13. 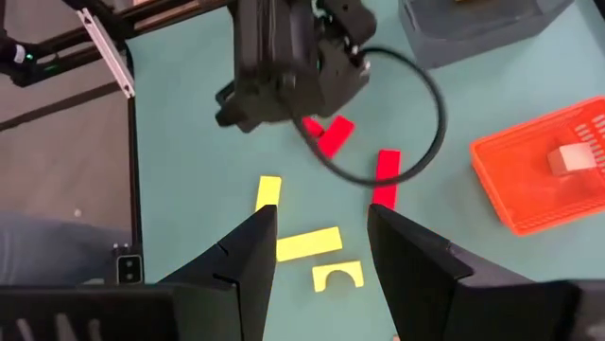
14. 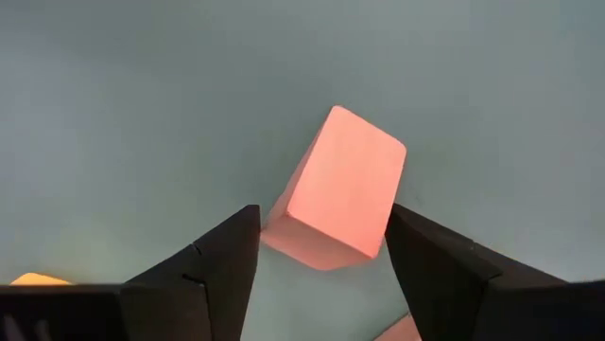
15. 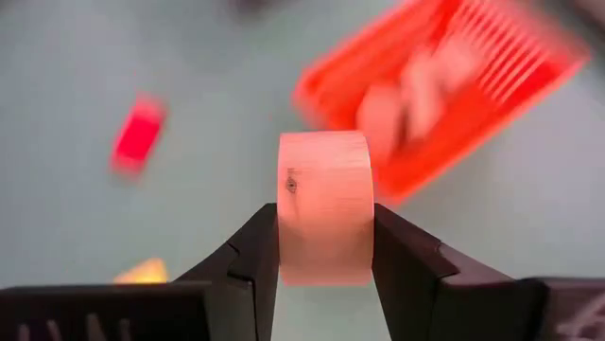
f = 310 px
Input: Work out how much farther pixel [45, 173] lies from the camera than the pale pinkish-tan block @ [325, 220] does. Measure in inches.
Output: 8.4 in
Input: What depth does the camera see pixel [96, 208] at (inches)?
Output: 11.3 in
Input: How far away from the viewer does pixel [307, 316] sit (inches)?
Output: 9.1 in
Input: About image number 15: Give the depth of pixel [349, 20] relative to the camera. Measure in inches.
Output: 11.6 in
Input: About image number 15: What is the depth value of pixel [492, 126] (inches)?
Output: 7.4 in
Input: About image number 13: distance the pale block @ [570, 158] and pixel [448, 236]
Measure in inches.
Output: 6.3 in
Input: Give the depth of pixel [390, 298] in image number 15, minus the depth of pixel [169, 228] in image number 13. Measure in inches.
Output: -15.8 in
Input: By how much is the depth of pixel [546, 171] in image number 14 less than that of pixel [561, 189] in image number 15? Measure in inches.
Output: 4.5 in
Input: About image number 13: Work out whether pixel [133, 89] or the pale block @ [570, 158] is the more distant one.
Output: Pixel [133, 89]
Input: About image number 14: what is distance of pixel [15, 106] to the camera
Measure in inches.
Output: 4.5 in
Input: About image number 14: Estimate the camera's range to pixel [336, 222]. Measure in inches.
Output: 3.2 in
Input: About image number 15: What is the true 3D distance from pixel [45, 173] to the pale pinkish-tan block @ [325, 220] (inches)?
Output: 13.4 in
